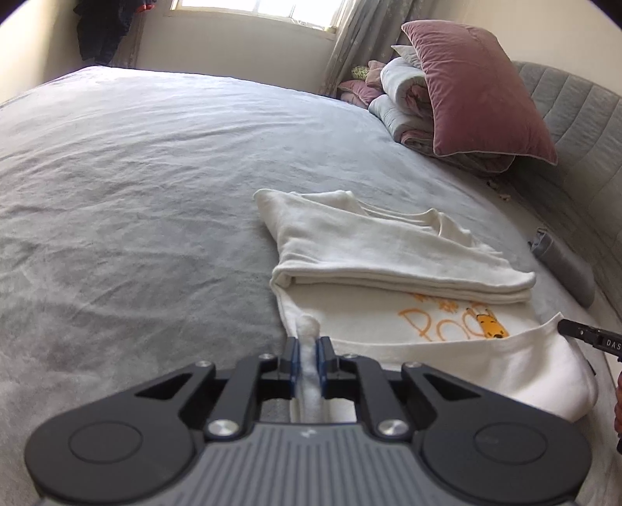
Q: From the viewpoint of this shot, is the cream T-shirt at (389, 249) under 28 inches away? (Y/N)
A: Y
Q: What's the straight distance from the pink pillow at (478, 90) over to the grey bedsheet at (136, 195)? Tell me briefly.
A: Somewhere around 34.3 inches.
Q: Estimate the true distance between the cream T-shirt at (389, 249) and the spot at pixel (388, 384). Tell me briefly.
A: roughly 9.0 inches
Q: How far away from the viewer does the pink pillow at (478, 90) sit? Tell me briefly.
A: It's 23.6 inches away.
